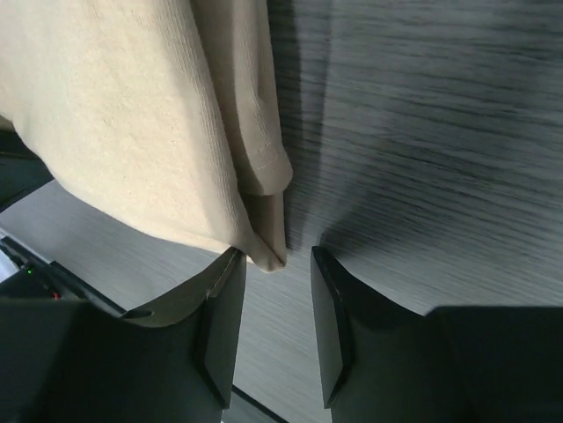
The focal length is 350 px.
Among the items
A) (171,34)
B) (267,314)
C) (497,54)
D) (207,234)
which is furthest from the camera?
(267,314)

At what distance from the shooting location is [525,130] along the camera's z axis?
0.08 metres

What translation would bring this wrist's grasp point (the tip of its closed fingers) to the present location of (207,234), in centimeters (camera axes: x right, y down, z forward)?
(-3.0, -0.8, 0.0)

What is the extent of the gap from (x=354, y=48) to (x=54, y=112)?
0.14 m

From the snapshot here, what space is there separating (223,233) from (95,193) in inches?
3.32

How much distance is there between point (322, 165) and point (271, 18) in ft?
0.16

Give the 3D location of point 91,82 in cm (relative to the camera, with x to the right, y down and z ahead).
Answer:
(-7.4, -5.0, 13.2)

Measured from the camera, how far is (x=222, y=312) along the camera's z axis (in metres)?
0.09

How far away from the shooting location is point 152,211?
0.522ft

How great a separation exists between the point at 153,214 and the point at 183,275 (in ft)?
0.31

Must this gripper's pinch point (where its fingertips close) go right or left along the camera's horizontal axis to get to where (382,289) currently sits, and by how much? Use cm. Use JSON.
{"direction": "right", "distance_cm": 4.4}

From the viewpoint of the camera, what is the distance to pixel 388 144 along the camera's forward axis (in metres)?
0.10

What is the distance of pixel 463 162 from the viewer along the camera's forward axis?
0.313 feet

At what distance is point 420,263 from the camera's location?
0.12m

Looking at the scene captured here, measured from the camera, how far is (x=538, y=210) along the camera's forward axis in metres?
0.09

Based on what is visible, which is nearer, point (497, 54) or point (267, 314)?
point (497, 54)

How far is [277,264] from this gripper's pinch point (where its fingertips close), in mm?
9

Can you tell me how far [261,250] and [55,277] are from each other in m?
0.43

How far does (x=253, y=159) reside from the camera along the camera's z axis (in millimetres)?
122

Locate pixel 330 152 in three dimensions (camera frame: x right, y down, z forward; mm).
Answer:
(16, -20, 118)

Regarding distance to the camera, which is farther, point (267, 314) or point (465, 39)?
point (267, 314)

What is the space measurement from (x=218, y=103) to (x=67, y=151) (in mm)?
100

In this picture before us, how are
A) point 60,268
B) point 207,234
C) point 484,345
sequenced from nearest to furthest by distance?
point 484,345, point 207,234, point 60,268

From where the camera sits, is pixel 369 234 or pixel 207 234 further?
pixel 207 234

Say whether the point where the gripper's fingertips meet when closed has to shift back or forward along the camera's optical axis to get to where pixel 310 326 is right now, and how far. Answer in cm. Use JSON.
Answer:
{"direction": "forward", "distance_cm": 4.0}

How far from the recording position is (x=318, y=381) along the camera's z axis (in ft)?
0.73

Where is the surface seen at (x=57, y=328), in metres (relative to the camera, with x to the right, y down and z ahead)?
(-0.022, 0.011, 0.033)
